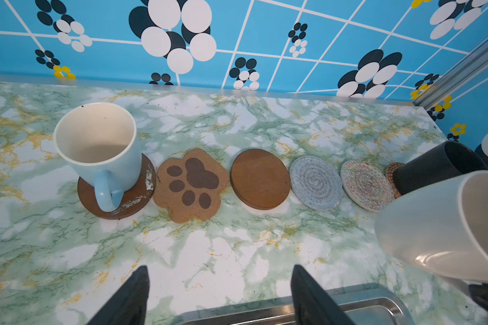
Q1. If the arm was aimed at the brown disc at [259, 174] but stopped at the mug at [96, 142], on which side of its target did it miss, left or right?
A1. left

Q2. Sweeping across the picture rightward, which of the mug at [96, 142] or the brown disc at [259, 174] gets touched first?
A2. the mug

